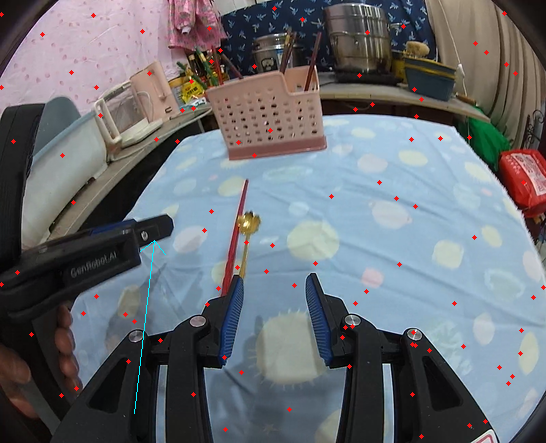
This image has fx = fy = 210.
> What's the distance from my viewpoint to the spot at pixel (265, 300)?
I'd estimate 18 centimeters.
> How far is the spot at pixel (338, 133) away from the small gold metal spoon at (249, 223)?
Estimated: 28 centimeters.
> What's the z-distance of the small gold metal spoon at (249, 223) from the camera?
Looks like 24 centimeters.
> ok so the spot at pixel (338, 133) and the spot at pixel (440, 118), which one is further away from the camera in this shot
I think the spot at pixel (440, 118).
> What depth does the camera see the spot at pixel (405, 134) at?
Depth: 34 centimeters.
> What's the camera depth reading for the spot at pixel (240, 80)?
Estimated at 27 centimeters.
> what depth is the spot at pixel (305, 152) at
Depth: 34 centimeters.
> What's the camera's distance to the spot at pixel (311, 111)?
Approximately 30 centimeters.
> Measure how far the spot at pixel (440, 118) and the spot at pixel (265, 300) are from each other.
That's roughly 86 centimeters.
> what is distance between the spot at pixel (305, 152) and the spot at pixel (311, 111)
I'd say 7 centimeters.
